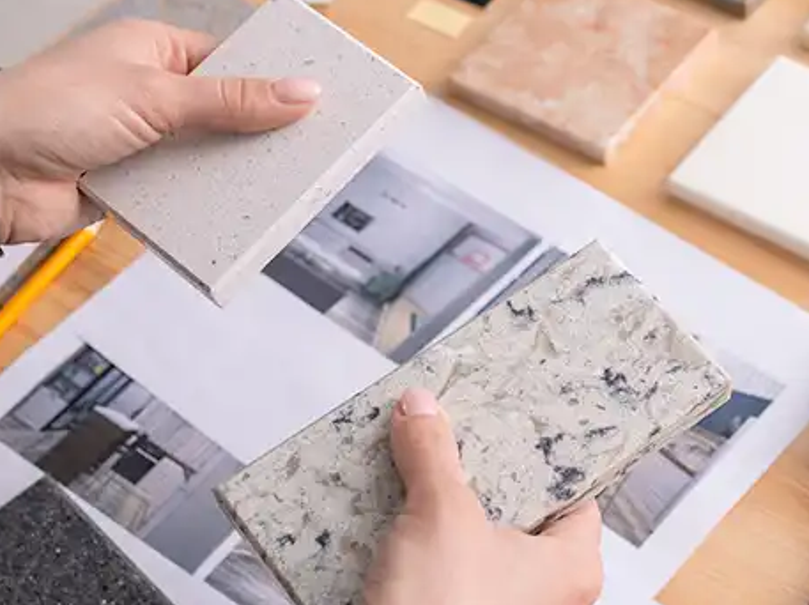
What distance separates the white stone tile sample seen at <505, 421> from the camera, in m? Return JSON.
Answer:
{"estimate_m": 0.685}
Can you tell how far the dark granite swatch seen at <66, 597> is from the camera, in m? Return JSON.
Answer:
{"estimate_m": 0.760}
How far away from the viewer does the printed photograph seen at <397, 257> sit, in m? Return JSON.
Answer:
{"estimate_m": 0.846}
